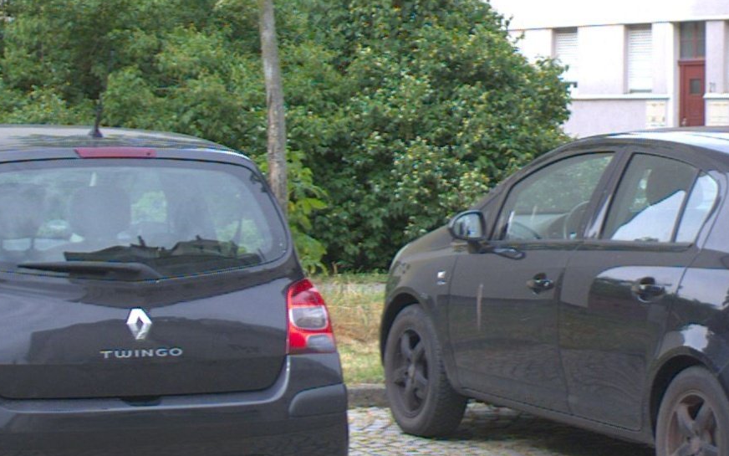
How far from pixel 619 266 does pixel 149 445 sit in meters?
2.85

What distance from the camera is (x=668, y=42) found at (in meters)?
61.8

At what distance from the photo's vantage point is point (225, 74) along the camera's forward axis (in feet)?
75.1

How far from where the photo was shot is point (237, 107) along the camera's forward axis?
22.6 metres

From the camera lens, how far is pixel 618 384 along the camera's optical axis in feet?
38.0

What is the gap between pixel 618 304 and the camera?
11.5 metres

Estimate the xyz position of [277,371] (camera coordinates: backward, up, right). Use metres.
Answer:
(-9.49, -0.47, -0.29)

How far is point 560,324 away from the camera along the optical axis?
466 inches

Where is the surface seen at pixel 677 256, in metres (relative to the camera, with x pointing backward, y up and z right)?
(-11.35, -0.11, 1.24)

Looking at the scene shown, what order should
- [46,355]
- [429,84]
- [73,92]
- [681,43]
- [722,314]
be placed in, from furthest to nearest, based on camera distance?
[681,43] > [429,84] > [73,92] > [722,314] > [46,355]

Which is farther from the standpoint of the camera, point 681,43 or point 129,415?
point 681,43

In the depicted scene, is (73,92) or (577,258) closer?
(577,258)

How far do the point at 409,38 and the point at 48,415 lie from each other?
15669 millimetres

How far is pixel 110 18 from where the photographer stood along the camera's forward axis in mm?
22930

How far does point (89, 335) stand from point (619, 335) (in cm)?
301

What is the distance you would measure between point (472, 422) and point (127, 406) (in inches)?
156

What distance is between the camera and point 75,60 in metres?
23.5

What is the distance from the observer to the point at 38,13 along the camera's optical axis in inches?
947

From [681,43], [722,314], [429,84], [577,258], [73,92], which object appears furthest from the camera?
[681,43]

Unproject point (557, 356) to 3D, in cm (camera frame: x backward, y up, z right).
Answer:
(-1196, -53, 80)

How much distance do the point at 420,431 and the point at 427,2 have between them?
12.0 meters

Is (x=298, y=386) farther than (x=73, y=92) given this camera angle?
No

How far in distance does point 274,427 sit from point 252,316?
368mm
